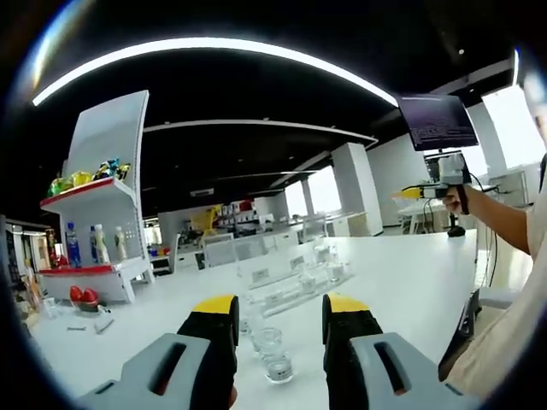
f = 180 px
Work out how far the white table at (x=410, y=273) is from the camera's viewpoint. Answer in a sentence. The depth is 0.40 meters.
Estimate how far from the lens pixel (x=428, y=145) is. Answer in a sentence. The depth is 0.66 meters.
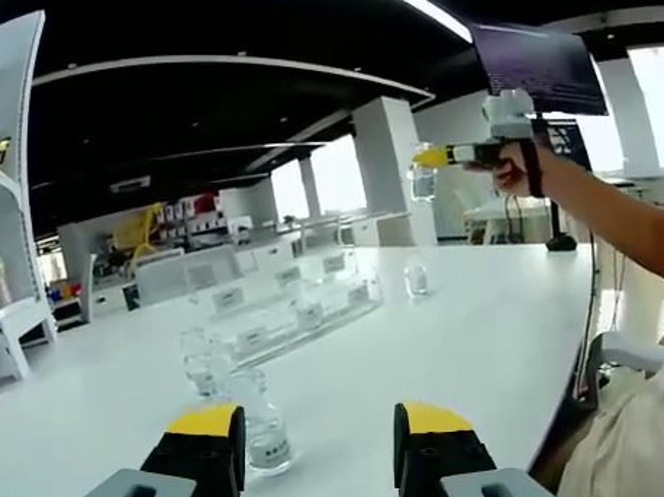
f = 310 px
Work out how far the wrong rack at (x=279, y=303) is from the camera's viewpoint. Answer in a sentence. The depth is 0.50 meters.
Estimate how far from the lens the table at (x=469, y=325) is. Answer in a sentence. The depth is 0.42 meters.
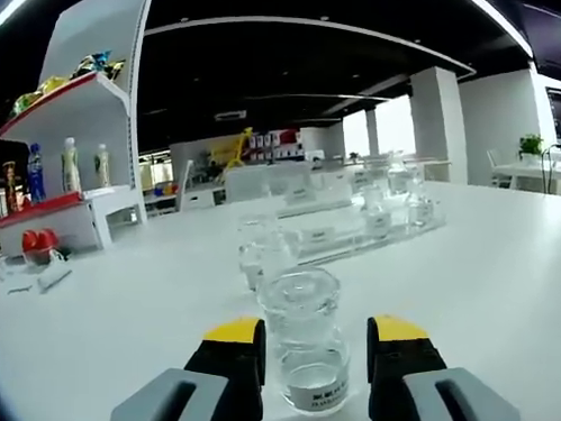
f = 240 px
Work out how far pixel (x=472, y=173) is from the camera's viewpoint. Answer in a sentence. The depth is 3.84 meters.
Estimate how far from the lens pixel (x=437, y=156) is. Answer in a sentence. The depth is 3.50 meters.
